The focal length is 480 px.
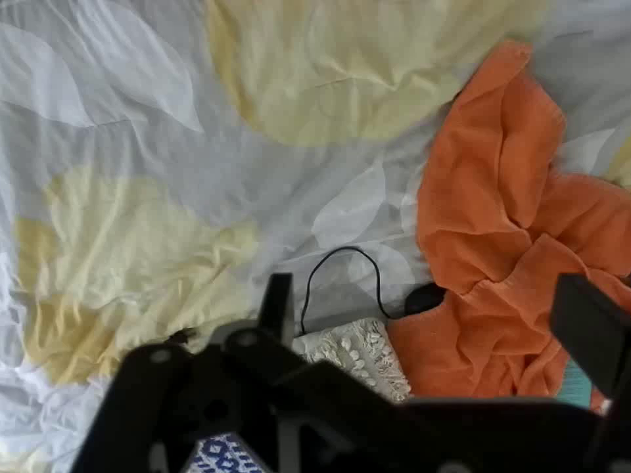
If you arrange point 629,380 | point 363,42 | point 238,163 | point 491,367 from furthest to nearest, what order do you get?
1. point 491,367
2. point 238,163
3. point 363,42
4. point 629,380

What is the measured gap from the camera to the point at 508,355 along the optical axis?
75.0 cm

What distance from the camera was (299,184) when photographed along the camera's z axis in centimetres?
65.7

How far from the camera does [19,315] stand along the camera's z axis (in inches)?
30.09

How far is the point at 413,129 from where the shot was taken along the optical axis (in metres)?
0.617

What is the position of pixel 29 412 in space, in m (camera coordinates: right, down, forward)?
(-0.512, 0.316, 0.879)

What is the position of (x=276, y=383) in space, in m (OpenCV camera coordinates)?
(-0.008, 0.029, 0.094)

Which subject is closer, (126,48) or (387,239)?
(126,48)

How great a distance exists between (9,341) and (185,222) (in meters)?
0.374

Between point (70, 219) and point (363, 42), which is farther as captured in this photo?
point (70, 219)

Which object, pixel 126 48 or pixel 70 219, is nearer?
pixel 126 48

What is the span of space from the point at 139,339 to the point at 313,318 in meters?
0.287

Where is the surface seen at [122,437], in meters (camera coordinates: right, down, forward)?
(-0.034, 0.035, 0.085)

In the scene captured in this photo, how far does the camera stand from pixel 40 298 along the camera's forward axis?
0.757m

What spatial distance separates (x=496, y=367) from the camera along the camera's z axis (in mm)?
772

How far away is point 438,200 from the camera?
2.123 feet

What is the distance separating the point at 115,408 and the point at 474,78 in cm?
56.9

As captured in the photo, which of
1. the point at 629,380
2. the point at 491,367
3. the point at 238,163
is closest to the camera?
the point at 629,380

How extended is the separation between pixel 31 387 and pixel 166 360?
91.4cm

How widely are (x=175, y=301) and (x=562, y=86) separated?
0.619 metres

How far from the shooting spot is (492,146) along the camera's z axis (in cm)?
60.8

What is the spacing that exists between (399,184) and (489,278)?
0.189 meters

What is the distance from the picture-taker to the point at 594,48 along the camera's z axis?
559 millimetres
